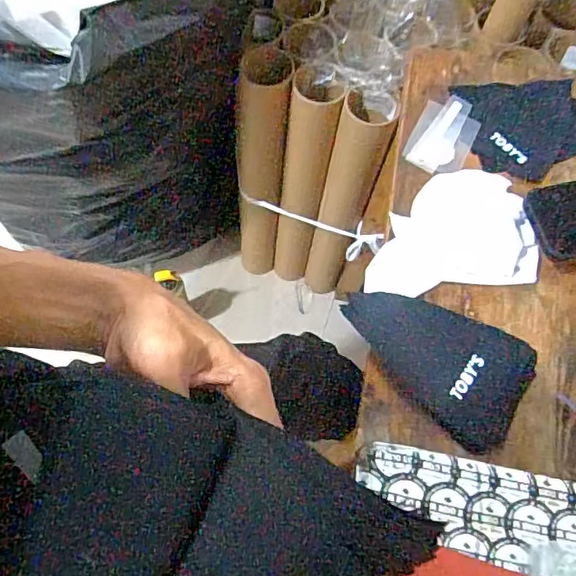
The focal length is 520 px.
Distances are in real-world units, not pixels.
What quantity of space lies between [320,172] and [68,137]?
426 millimetres

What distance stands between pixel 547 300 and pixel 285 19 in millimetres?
582

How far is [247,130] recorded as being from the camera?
0.880 metres

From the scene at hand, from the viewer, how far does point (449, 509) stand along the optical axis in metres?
0.408

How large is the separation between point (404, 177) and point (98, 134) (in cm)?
38.9

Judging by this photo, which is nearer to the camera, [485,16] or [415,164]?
[415,164]

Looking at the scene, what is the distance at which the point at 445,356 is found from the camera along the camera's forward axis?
0.502 m

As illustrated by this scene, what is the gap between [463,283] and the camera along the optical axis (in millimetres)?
547

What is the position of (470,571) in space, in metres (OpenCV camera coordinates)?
(0.101, 0.157, 0.284)

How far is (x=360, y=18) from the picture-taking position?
2.666 ft

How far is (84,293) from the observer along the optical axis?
0.933ft

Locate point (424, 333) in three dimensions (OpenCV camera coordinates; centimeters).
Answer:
(13.2, 4.5, 50.9)

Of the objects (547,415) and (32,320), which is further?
(547,415)

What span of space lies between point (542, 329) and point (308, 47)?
1.830ft

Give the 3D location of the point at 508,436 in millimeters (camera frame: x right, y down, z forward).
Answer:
(201, 136, 477)

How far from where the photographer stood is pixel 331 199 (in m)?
0.963

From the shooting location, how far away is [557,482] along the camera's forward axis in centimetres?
42.6

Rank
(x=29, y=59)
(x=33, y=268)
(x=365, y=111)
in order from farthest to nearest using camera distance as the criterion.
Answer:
(x=365, y=111)
(x=29, y=59)
(x=33, y=268)

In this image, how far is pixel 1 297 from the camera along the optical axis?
0.291m

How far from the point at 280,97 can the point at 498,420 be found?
1.843ft

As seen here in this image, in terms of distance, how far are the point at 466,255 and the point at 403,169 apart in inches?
5.12

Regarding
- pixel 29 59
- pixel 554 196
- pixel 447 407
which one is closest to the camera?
pixel 447 407
